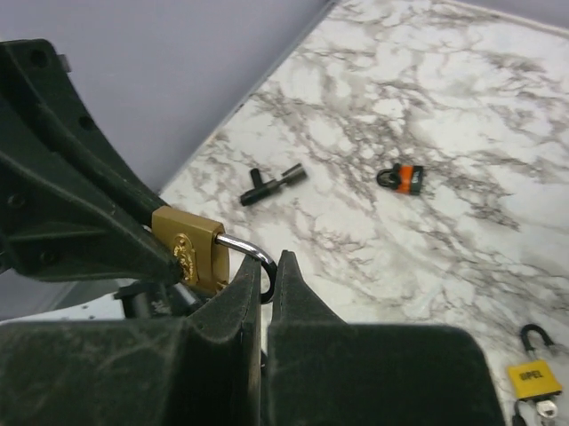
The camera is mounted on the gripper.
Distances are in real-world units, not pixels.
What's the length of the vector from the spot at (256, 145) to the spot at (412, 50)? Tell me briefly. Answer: Around 34.7 centimetres, point to point.
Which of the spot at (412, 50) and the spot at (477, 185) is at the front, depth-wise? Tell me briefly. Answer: The spot at (477, 185) is nearer the lens.
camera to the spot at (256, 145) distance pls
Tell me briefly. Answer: Estimated at 68.8 centimetres.
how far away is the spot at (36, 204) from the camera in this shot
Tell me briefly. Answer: The depth is 15.3 centimetres.
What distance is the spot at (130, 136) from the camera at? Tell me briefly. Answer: About 65.2 centimetres from the camera.
